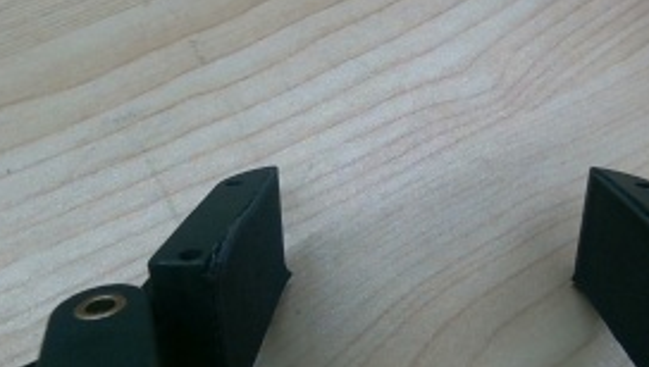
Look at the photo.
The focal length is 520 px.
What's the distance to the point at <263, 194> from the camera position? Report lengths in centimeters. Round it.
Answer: 9 cm
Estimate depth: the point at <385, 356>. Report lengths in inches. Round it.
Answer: 4 in
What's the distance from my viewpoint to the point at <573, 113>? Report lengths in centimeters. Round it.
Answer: 12 cm
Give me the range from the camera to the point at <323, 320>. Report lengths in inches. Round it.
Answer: 4 in
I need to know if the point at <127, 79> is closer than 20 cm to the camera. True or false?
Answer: true
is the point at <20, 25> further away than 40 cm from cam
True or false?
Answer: false
